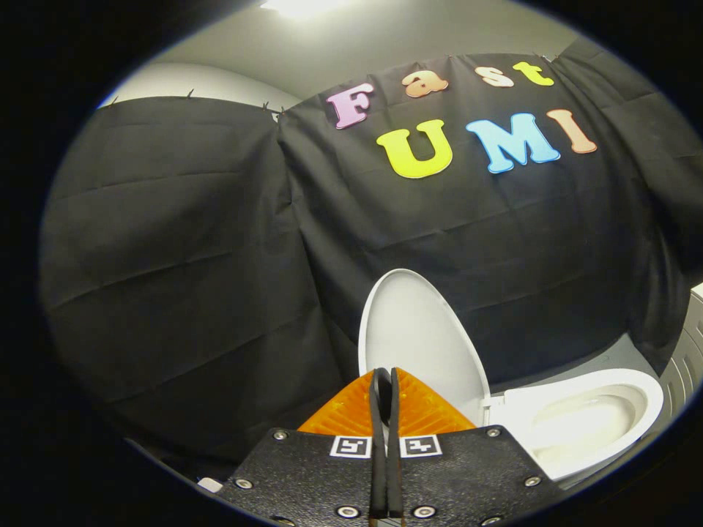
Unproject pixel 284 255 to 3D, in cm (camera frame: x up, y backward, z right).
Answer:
(3.7, -94.7, -27.3)

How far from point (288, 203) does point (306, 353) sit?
2.395 feet

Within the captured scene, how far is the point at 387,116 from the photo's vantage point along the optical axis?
890 mm

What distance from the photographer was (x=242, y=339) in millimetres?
717

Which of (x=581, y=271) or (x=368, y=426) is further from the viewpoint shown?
(x=581, y=271)

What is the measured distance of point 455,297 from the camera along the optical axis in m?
0.883

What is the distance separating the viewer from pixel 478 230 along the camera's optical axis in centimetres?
82.1

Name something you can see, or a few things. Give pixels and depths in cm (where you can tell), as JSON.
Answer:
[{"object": "toilet lid", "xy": [421, 337]}, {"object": "bright light", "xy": [300, 6]}, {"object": "toilet bowl", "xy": [589, 421]}, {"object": "black cloth wall", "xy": [194, 256], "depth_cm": 66.6}, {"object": "pale ceiling", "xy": [370, 44]}]

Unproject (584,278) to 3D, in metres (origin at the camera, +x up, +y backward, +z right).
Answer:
(-0.062, -0.667, 0.985)

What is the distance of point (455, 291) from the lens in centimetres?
87.9

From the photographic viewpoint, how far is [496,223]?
793mm

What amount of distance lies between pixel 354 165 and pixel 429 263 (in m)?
0.570

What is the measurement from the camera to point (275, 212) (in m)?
0.965

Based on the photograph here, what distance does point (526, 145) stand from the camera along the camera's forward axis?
69.4 cm

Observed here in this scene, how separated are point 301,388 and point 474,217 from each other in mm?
1024

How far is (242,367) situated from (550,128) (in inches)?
65.52

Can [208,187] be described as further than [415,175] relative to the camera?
No

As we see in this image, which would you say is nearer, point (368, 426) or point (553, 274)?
point (368, 426)
